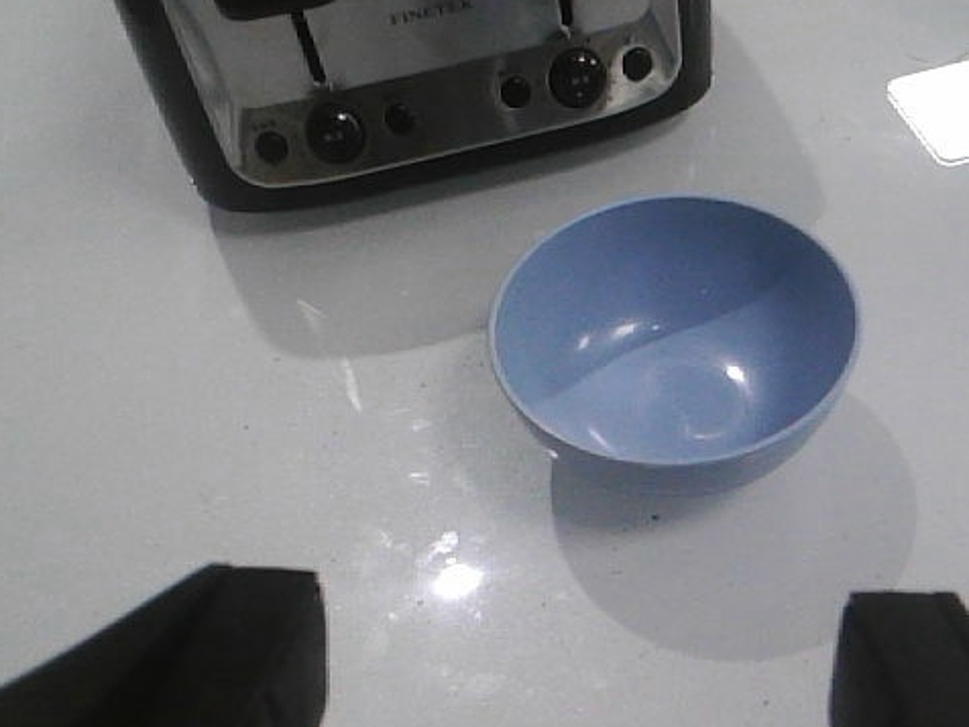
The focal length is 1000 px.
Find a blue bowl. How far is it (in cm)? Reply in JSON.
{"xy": [674, 332], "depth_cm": 42.3}
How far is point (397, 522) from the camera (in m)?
0.39
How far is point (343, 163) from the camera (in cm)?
47.3
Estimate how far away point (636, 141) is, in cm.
51.9
